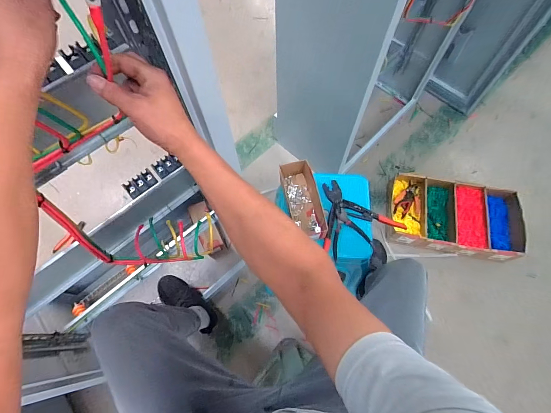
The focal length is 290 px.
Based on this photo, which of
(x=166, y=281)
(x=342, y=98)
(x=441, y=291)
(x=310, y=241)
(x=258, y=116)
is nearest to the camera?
(x=310, y=241)

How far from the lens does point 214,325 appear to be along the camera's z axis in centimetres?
114.6

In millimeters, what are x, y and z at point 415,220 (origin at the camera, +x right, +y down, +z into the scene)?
(583, 59, 1209)

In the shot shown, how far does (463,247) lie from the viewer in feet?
3.70

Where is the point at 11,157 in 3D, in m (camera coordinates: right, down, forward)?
(-0.235, -0.044, 0.258)

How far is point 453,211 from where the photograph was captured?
3.996 feet

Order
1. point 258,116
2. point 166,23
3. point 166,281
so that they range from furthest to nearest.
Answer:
point 258,116 → point 166,281 → point 166,23

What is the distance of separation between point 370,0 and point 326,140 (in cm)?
52.1

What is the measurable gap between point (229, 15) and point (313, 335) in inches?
81.03

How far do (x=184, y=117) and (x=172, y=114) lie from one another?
0.02 m

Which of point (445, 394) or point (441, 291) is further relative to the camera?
point (441, 291)

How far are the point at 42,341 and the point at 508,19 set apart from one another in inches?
77.62

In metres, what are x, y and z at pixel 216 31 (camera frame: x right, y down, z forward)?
(-0.364, -1.074, 1.781)

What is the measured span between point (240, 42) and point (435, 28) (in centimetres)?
103.2

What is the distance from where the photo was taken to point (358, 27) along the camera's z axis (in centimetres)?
74.4

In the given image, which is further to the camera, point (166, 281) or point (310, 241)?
point (166, 281)

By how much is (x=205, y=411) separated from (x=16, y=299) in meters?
0.45

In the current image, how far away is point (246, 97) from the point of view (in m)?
1.61

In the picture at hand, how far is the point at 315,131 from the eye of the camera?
1163mm

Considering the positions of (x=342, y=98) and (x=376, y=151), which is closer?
(x=342, y=98)

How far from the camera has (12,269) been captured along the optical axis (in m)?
0.24

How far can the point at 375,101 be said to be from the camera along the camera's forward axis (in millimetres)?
1543

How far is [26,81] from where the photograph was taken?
0.903ft
